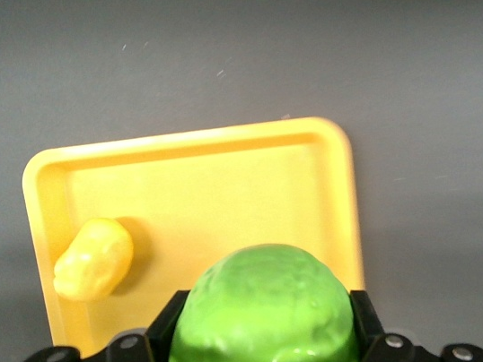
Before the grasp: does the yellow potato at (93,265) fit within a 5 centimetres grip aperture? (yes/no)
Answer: no
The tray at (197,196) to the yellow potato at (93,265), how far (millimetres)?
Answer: 117 millimetres
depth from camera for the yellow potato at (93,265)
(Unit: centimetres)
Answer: 32.4 centimetres
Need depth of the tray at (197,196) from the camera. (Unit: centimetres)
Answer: 37.0 centimetres
